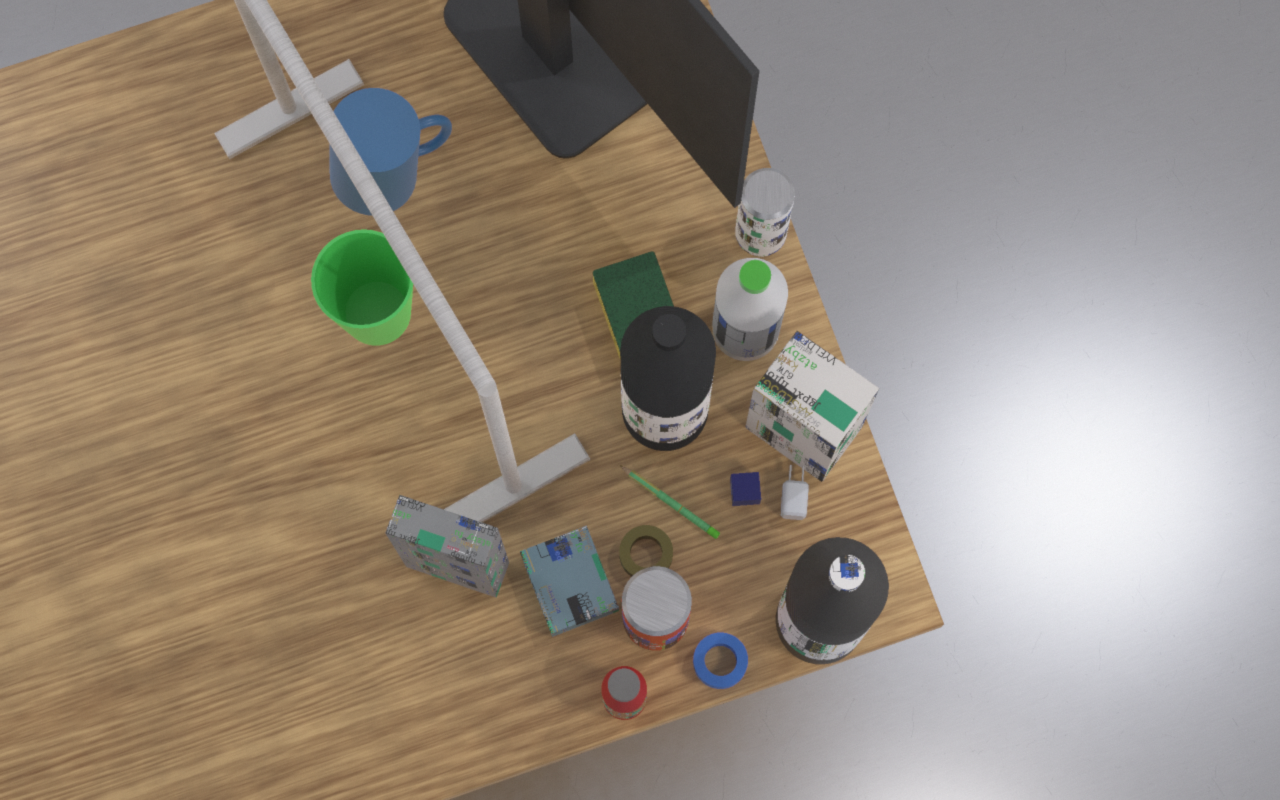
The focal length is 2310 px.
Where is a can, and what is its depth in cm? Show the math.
Location: (764, 212)
Edge pixels: (739, 206), (790, 217)
Apparent size = √((790 - 739)² + (217 - 206)²) = 52 px
True size ≈ 5.1 cm
Distance = focal length × true size / apparent size = 2310 × 5.1 / 52 = 226.6 cm
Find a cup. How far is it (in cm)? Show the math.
Location: (363, 287)
Edge pixels: (333, 240), (393, 340)
Apparent size = √((393 - 333)² + (340 - 240)²) = 117 px
True size ≈ 10.6 cm
Distance = focal length × true size / apparent size = 2310 × 10.6 / 117 = 209.3 cm
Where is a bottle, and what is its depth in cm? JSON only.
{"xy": [624, 692], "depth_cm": 215.7}
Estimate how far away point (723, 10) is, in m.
3.27
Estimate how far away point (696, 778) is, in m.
3.03
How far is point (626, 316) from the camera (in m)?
2.33
